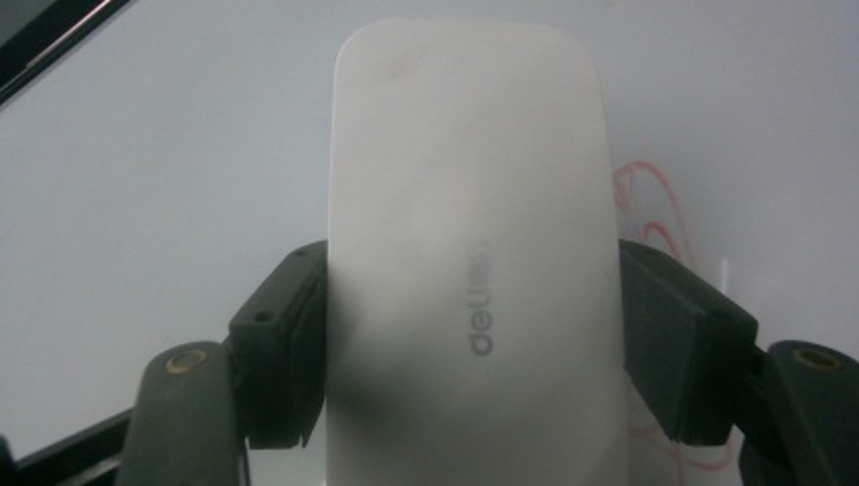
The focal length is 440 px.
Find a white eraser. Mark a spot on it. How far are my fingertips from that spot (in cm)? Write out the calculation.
Where the fingertips would meet: pixel (467, 272), depth ≈ 11.4 cm
White eraser: pixel (479, 391), depth ≈ 8.5 cm
Ahead = object depth − fingertip depth = 8.5 − 11.4 = -2.9 cm
Right of the fingertips ≈ 0.0 cm
Down from the fingertips ≈ 2.1 cm
Straight-line distance = √(ahead² + right² + down²) = √((-2.9)² + 0.0² + 2.1²) = 3.6 cm
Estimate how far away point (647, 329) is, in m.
0.08
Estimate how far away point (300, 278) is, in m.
0.08
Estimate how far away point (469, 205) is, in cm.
9.0
